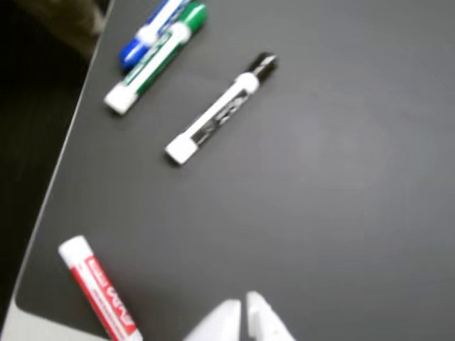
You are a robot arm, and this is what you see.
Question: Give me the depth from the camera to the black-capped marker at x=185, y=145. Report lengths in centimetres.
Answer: 18.3 cm

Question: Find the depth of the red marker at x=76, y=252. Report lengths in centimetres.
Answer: 17.4 cm

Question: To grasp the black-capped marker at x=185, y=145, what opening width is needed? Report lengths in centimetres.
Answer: 1.7 cm

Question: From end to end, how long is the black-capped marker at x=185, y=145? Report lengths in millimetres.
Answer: 114 mm

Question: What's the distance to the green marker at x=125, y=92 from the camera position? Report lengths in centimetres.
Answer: 19.0 cm

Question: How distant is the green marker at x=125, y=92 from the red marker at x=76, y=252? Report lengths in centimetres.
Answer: 12.2 cm

